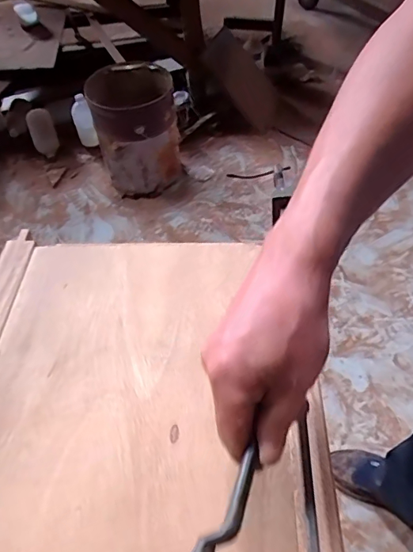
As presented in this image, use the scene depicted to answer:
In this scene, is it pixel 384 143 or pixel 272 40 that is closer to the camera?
pixel 384 143

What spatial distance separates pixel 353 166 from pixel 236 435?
181mm

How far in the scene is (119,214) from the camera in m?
1.549

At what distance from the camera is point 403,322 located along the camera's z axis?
1298 millimetres

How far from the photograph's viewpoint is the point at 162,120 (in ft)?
4.682

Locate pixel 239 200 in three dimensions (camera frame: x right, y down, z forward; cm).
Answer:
(11.5, -26.4, 159.0)

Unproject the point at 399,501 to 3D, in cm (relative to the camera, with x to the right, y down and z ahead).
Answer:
(37.7, 44.0, 93.5)

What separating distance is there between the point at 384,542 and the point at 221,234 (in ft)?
3.001

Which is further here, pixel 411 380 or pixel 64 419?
pixel 411 380

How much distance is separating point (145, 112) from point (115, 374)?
3.603 feet

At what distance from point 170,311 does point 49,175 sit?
132.2 cm

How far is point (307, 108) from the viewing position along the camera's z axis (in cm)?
192.4

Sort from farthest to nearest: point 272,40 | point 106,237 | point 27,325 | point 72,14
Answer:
point 272,40
point 72,14
point 106,237
point 27,325

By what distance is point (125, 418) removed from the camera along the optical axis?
410 millimetres

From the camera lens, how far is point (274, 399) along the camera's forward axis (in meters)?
0.276

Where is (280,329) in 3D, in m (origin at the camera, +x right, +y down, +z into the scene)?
(0.043, 0.030, 0.269)

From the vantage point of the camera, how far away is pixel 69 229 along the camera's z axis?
1.470m

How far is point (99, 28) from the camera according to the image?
189.3 centimetres

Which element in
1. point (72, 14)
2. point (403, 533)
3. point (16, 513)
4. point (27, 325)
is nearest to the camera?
point (16, 513)

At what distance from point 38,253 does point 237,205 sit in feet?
3.659

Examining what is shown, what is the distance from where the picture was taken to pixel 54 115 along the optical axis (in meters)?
1.826

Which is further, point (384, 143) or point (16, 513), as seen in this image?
point (16, 513)

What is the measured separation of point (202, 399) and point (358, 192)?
0.755ft
